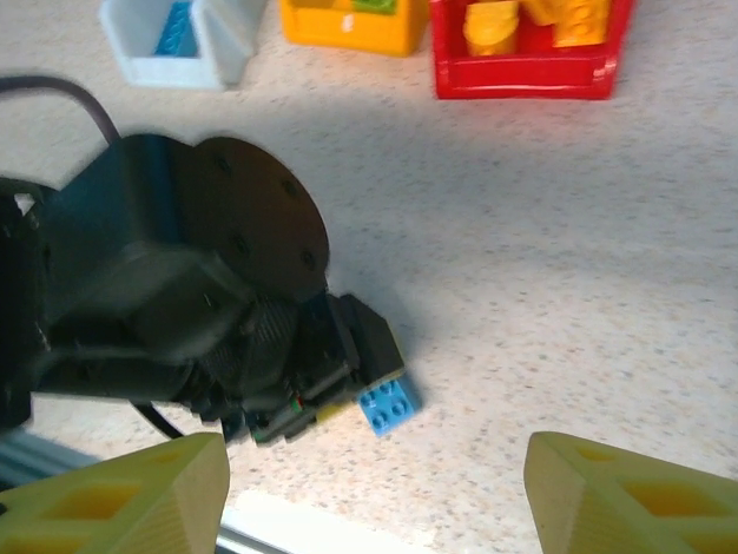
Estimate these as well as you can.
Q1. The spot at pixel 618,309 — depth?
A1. 29.2 cm

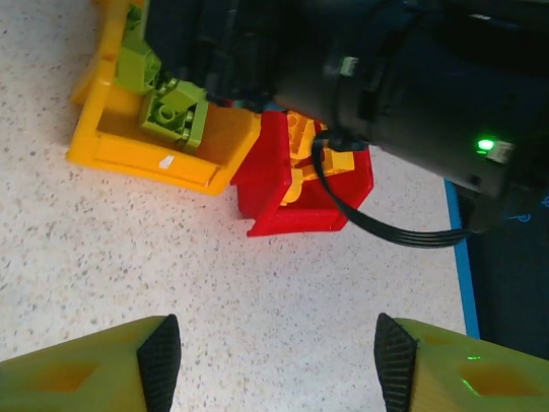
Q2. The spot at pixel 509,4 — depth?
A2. 10.5 cm

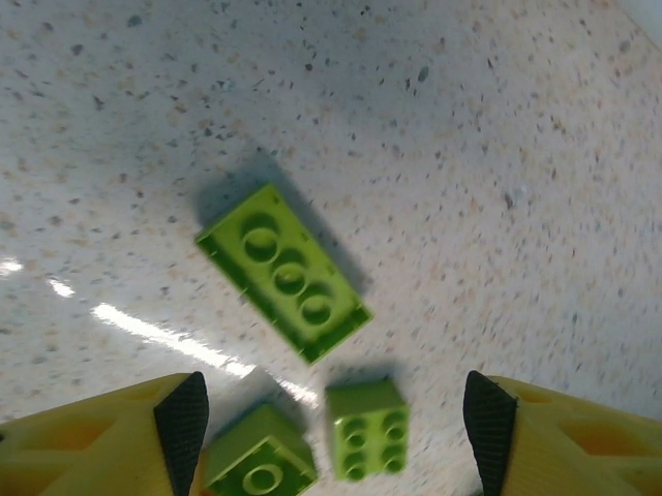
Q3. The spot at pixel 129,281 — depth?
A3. 14.1 cm

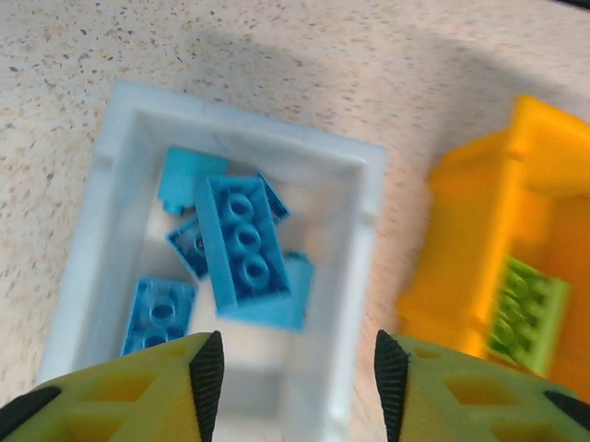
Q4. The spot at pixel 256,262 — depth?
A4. 17.0 cm

